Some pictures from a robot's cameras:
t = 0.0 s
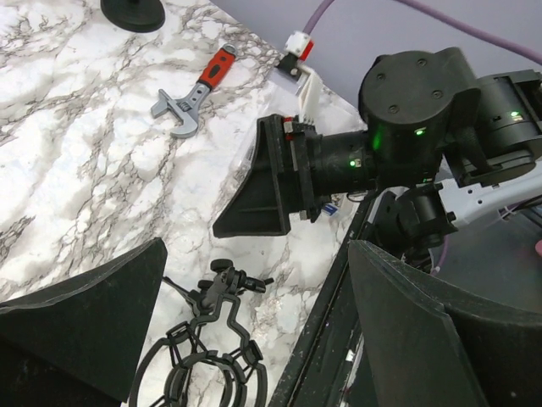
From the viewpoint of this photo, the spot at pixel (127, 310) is 109 millimetres away.
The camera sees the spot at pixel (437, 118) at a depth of 209 millimetres.
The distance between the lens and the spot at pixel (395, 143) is 233 millimetres.
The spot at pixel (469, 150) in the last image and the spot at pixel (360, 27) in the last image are 503 millimetres apart.
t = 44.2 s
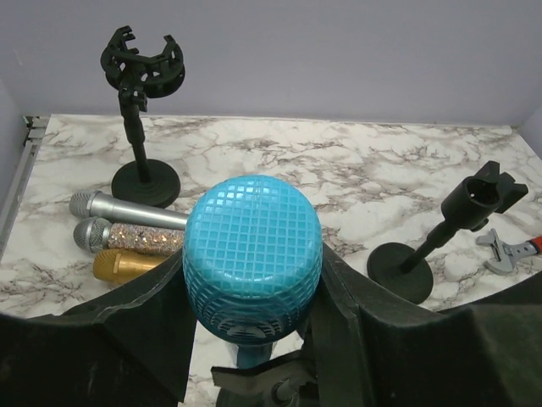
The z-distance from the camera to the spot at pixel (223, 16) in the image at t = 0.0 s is 698 millimetres.
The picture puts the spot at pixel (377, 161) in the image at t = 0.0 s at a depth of 278 millimetres.
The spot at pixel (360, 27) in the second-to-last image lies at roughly 644 millimetres from the camera.
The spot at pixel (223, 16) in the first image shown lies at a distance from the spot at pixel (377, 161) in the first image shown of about 591 millimetres.
